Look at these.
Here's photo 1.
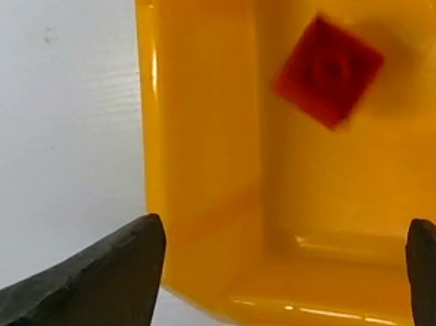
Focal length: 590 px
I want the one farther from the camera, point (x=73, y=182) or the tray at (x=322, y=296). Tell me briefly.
Point (x=73, y=182) is the farther one.
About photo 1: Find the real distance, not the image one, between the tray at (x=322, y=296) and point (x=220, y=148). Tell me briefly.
roughly 0.074 m
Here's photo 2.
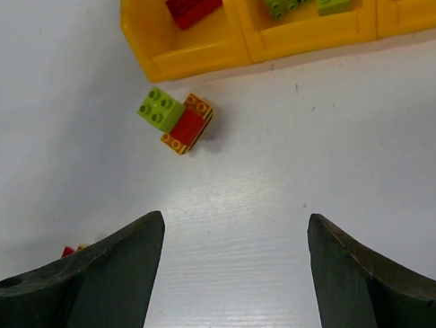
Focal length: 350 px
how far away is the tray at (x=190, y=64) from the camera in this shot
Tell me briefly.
The depth is 0.371 m.
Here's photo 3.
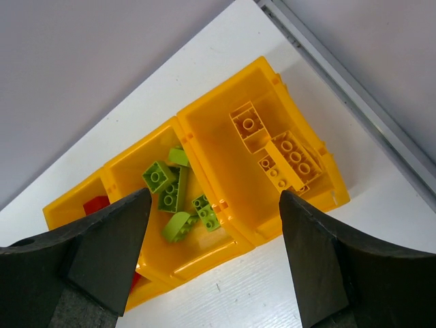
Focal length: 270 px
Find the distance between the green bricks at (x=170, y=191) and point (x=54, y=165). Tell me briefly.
Estimated: 0.254 m.
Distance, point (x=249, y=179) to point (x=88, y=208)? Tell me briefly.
Somewhere around 0.243 m.
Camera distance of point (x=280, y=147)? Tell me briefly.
Roughly 0.306 m.
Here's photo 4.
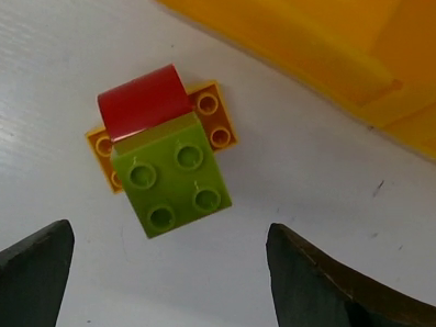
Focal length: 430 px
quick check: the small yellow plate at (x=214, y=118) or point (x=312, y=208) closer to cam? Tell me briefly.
The small yellow plate at (x=214, y=118) is the nearer one.
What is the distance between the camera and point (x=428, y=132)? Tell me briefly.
Close to 0.184 m.
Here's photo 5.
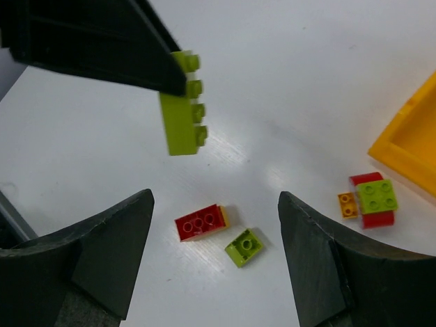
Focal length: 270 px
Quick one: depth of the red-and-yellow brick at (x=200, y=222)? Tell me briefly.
Roughly 0.369 m from the viewpoint.
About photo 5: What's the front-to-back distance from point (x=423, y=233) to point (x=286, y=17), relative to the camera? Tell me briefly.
0.127 m, approximately.
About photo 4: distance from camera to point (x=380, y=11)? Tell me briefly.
Maybe 0.207 m.
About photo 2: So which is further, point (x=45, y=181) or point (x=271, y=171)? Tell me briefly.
Point (x=45, y=181) is the farther one.
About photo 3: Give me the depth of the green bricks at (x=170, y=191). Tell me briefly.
Somewhere near 0.368 m.
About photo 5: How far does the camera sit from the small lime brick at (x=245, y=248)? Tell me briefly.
The small lime brick at (x=245, y=248) sits about 0.358 m away.
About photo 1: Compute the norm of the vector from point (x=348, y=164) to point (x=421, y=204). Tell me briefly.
About 0.036 m apart.
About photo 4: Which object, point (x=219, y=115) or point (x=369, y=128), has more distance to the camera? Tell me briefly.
It's point (x=369, y=128).
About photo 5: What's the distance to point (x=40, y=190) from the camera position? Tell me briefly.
0.516 m or so.
